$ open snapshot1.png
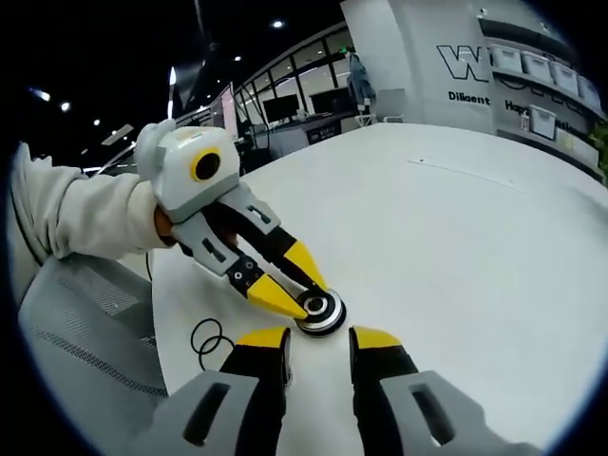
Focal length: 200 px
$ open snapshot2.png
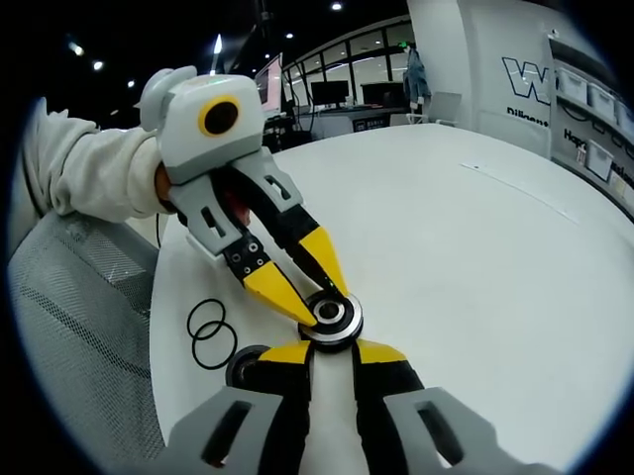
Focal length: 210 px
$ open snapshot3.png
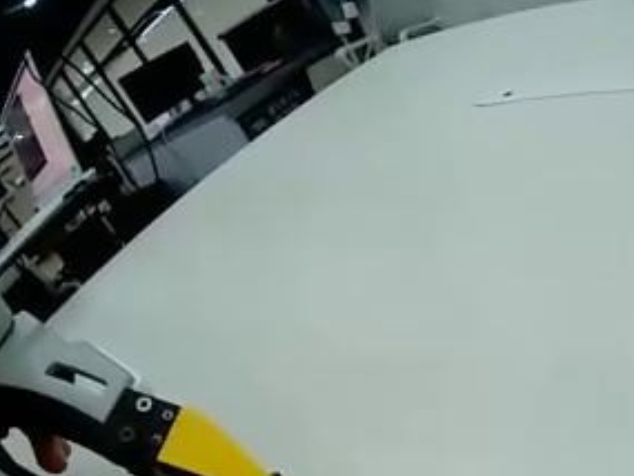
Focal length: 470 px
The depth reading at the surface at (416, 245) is 11 inches.
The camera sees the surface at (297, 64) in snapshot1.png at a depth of 122 inches.
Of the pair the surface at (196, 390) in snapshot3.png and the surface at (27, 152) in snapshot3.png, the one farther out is the surface at (27, 152) in snapshot3.png.
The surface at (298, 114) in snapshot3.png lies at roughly 32 inches from the camera.
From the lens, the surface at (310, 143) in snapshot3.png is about 24 inches away.
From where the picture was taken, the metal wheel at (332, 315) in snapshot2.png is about 5 inches away.
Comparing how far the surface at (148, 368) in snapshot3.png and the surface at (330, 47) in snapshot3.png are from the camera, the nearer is the surface at (148, 368) in snapshot3.png.
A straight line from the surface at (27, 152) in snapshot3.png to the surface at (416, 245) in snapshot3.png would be 34 inches long.
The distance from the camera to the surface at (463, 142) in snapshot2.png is 20 inches.
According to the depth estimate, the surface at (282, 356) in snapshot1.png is 3 inches from the camera.
